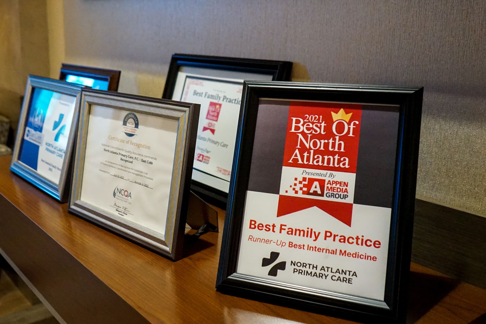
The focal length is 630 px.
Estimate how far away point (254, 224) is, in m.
1.113
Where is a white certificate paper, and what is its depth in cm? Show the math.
Pixel: (129, 165)
Edge pixels: (117, 110), (141, 226)
Apparent span = √((141 - 117)² + (226 - 110)²) = 118 px
Physical span ≈ 25.1 cm
Distance from the camera = focal length · physical span / apparent span = 630 · 25.1 / 118 = 134.0 cm
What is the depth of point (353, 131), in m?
1.077
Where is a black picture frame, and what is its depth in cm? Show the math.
Pixel: (397, 218)
Edge pixels: (321, 312), (339, 85)
Apparent span = √((339 - 321)² + (312 - 85)²) = 228 px
Physical span ≈ 37.5 cm
Distance from the camera = focal length · physical span / apparent span = 630 · 37.5 / 228 = 103.6 cm
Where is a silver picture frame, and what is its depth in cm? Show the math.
Pixel: (177, 175)
Edge pixels: (131, 95), (152, 250)
Apparent span = √((152 - 131)² + (250 - 95)²) = 156 px
Physical span ≈ 31.2 cm
Distance from the camera = focal length · physical span / apparent span = 630 · 31.2 / 156 = 126.0 cm
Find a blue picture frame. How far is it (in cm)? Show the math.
Pixel: (27, 123)
Edge pixels: (41, 189), (46, 78)
Apparent span = √((46 - 41)² + (189 - 78)²) = 111 px
Physical span ≈ 30.5 cm
Distance from the camera = focal length · physical span / apparent span = 630 · 30.5 / 111 = 173.1 cm
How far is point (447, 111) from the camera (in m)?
1.202
